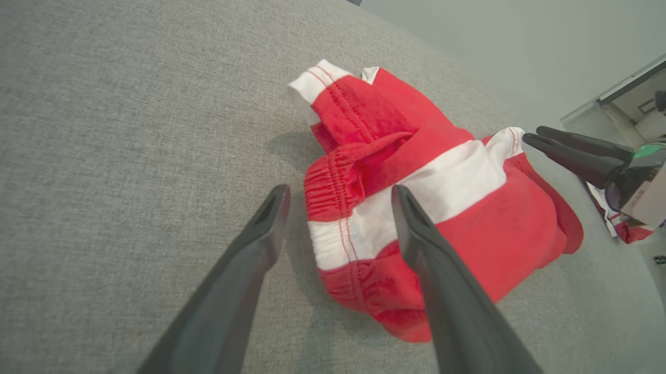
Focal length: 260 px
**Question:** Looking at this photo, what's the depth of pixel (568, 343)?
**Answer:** About 21.3 centimeters

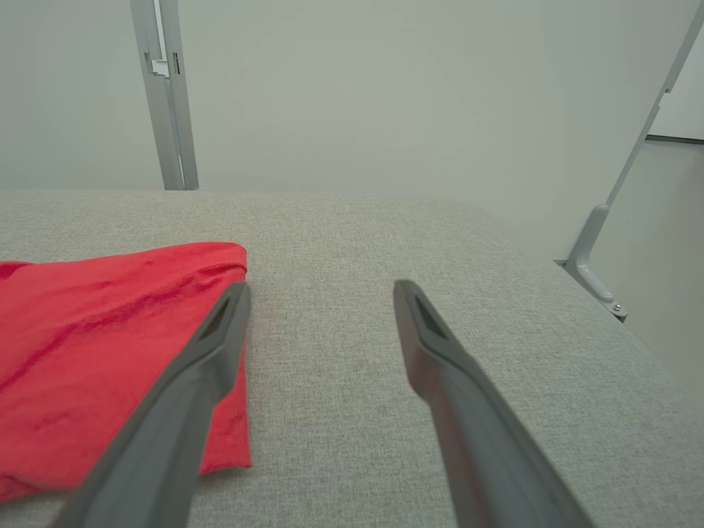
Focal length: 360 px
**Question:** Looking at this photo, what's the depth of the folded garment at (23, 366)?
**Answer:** About 17.0 centimeters

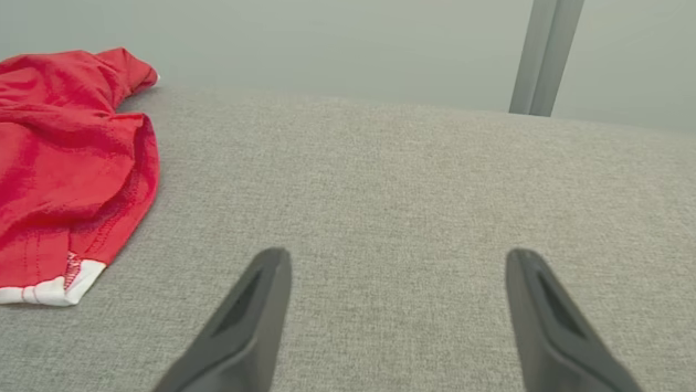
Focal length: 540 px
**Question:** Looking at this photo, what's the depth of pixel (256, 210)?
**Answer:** About 30.9 centimeters

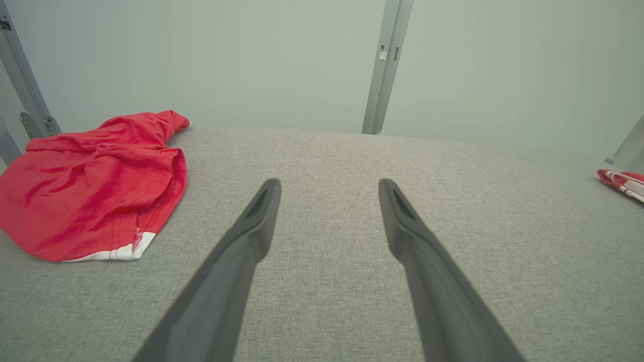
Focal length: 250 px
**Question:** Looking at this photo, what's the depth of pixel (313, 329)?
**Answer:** About 17.4 centimeters

